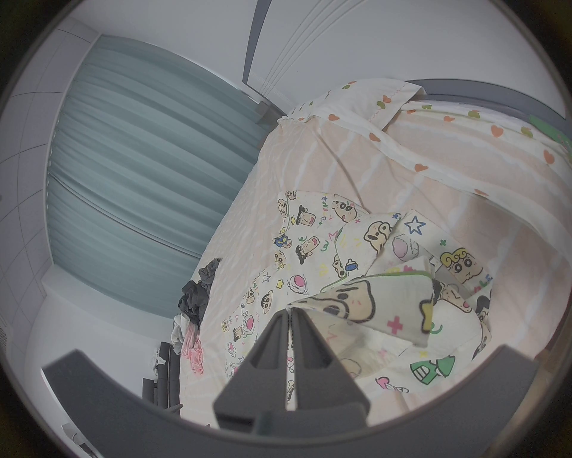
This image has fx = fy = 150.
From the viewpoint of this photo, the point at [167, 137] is 40.9 inches away.
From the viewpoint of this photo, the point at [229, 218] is 42.6 inches away.
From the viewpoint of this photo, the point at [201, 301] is 28.3 inches away.
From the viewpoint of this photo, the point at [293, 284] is 11.9 inches away.
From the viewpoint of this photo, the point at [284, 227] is 15.7 inches away.
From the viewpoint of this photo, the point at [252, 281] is 15.7 inches away.
